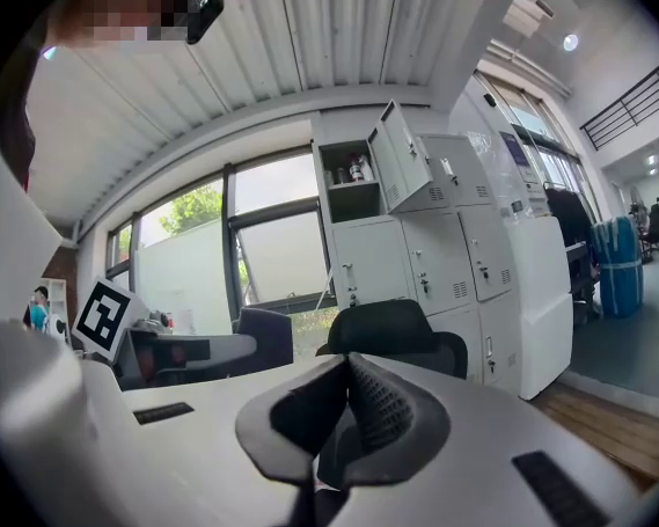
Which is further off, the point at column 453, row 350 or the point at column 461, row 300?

point at column 461, row 300

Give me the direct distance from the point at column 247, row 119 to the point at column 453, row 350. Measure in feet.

7.2

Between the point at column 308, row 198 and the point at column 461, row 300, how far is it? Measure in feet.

4.6

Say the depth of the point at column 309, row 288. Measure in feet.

5.0

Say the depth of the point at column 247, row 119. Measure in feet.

4.3

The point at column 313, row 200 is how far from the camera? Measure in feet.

5.0

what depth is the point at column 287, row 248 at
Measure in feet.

5.2

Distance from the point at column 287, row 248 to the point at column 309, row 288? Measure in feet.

1.4

